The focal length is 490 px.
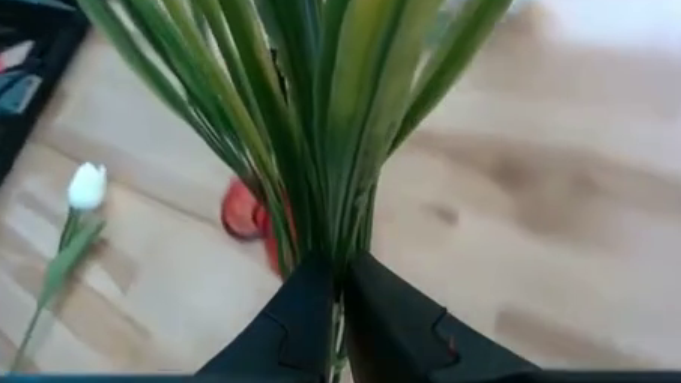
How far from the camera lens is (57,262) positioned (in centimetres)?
44.1

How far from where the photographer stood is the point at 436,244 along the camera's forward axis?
320 millimetres

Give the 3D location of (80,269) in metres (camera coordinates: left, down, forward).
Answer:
(0.249, 0.075, 0.445)

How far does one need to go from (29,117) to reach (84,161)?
133 mm

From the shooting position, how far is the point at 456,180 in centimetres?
33.0

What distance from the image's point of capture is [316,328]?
0.07m

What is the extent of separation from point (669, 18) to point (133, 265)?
435 millimetres

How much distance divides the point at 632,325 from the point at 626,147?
101mm

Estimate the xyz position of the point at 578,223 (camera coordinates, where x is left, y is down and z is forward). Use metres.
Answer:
(-0.136, 0.018, 0.292)

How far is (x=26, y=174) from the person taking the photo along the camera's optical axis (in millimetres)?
536

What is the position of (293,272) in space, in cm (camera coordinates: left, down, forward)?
(0.9, 1.5, 9.1)

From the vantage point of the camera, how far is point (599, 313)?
0.893ft

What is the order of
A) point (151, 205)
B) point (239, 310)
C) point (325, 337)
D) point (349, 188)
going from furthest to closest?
point (151, 205) > point (239, 310) > point (349, 188) > point (325, 337)

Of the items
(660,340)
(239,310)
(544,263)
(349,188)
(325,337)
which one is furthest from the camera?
(239,310)

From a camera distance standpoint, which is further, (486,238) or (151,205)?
(151,205)

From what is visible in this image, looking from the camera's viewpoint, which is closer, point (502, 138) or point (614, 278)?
point (614, 278)

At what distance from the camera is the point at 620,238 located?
281 mm

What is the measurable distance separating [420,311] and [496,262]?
0.24 metres

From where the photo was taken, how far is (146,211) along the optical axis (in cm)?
43.6

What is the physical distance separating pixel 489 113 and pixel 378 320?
0.29 metres

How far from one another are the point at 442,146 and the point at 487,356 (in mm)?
288

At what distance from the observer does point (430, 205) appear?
331 mm

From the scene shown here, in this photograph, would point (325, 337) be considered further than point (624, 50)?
No
